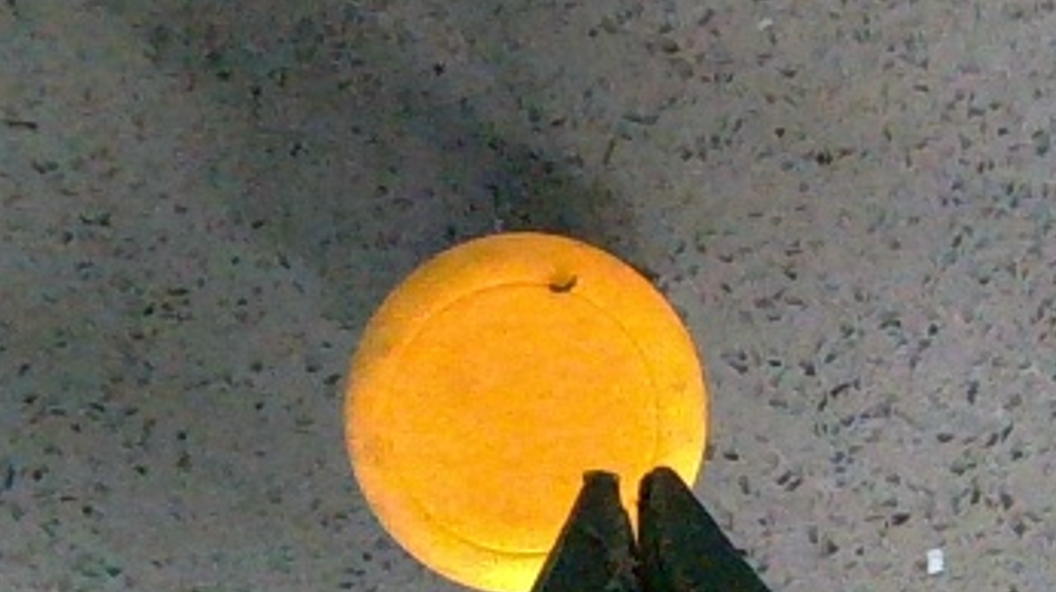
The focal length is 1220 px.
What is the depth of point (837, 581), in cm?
19.6
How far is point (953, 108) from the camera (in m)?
0.20
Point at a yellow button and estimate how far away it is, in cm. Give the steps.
Position in the image: (523, 364)
Edges: (369, 499), (664, 303)
Size in the image = √((664 − 369)² + (499 − 303)²) = 354 px
True size ≈ 3.7 cm
Distance = focal length × true size / size in the image = 1220 × 3.7 / 354 = 12.8 cm
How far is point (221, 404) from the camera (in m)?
0.20
